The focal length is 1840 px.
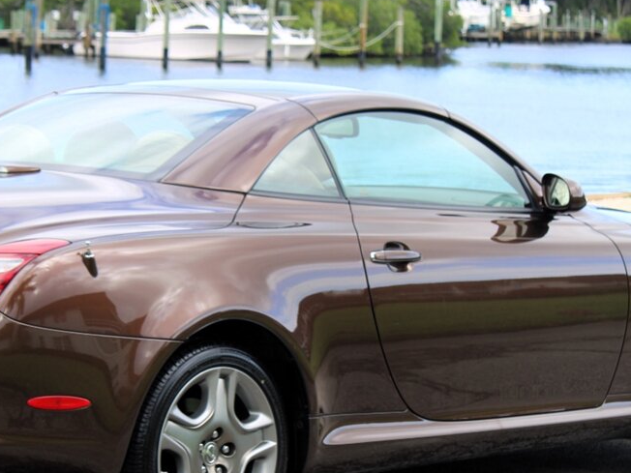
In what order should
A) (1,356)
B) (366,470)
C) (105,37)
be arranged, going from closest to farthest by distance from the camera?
1. (1,356)
2. (366,470)
3. (105,37)

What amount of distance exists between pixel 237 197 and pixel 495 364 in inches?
44.9

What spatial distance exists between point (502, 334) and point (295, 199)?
2.97 feet

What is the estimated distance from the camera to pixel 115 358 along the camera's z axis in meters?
5.10

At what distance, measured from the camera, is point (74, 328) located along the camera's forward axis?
5045 mm

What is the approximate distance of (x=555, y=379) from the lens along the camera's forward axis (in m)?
6.51

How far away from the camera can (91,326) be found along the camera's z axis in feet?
16.6

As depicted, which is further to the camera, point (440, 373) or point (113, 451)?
point (440, 373)

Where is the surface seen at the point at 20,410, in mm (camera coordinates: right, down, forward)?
(-805, 476, 4990)

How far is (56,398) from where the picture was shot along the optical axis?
198 inches

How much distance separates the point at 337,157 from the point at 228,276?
901 mm

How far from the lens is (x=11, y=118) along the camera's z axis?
648 centimetres

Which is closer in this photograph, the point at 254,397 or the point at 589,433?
the point at 254,397

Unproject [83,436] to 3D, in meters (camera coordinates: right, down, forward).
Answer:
(-0.64, 0.55, 5.05)

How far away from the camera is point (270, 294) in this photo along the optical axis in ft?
18.1

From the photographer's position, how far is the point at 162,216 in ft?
18.0

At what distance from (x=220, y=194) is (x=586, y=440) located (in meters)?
1.85

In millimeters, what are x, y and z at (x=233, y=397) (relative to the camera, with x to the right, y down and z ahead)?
(-243, 478, 5465)

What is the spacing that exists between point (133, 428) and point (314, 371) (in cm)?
73

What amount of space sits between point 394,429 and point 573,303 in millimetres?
942

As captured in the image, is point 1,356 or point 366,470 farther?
point 366,470

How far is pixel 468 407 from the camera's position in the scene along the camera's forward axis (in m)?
6.22

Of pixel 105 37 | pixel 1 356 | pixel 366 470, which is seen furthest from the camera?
pixel 105 37
